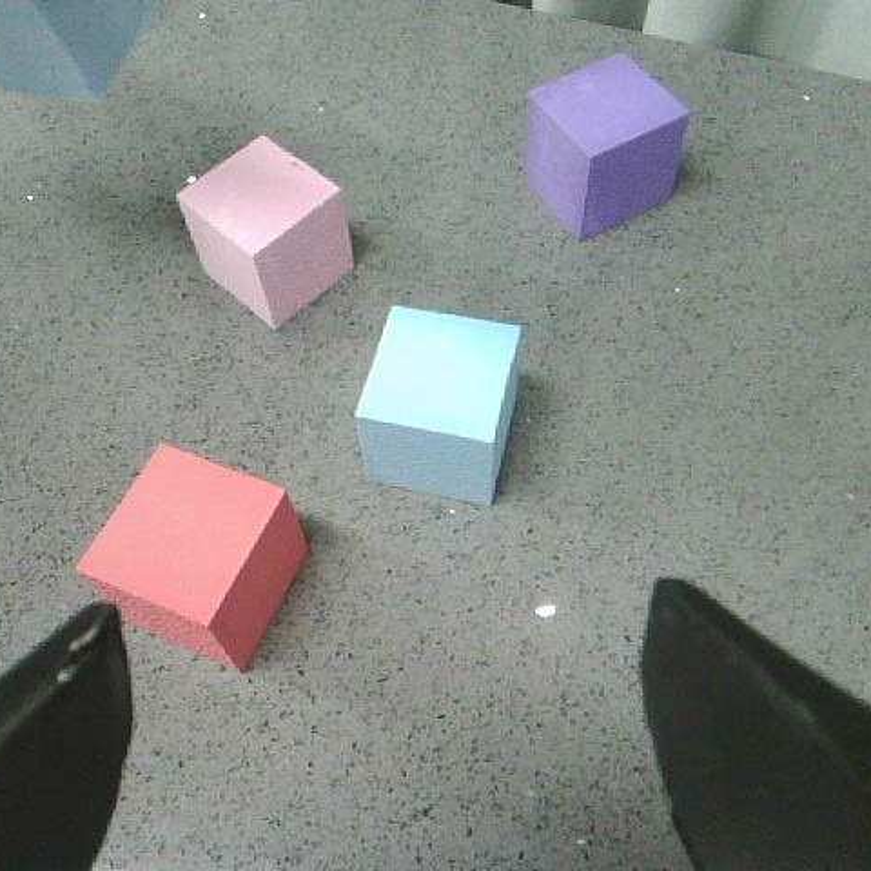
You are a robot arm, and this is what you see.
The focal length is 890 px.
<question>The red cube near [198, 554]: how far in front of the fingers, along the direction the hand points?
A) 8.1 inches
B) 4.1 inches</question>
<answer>A)</answer>
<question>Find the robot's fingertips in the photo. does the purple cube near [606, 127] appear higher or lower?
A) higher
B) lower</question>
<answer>A)</answer>
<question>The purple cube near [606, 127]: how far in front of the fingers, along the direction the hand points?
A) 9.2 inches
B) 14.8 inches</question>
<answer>B)</answer>
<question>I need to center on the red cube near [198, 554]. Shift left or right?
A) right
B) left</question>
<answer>B)</answer>
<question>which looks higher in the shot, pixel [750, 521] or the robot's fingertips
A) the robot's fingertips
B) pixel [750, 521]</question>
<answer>B)</answer>
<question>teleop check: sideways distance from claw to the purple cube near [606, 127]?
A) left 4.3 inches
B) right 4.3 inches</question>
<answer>B)</answer>
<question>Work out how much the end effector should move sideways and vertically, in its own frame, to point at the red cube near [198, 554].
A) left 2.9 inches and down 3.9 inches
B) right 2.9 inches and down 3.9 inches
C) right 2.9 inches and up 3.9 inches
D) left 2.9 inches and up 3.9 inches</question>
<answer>A)</answer>
